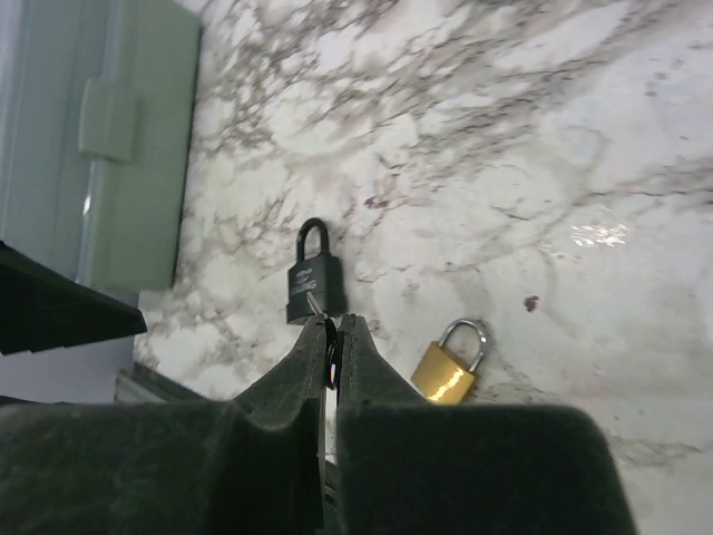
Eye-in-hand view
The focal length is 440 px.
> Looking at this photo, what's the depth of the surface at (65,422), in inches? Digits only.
1.3
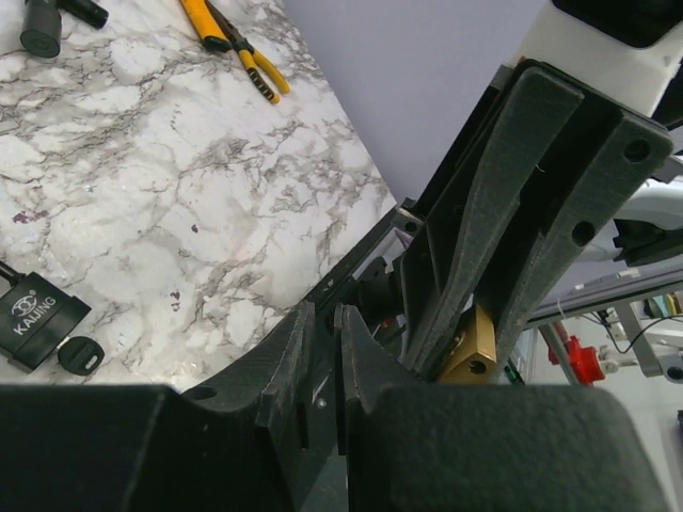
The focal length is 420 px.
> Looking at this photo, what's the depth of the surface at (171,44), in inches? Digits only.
19.8
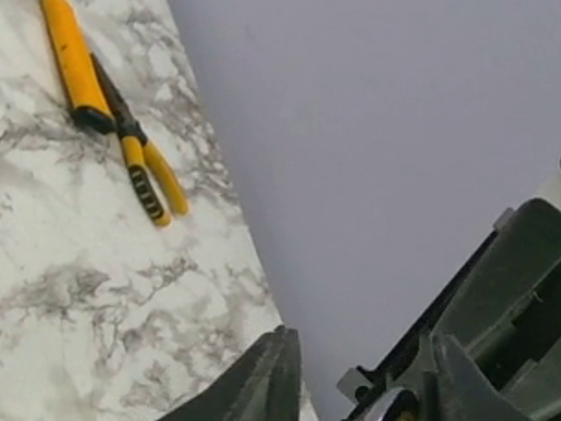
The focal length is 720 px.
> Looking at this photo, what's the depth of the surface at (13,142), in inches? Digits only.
21.4
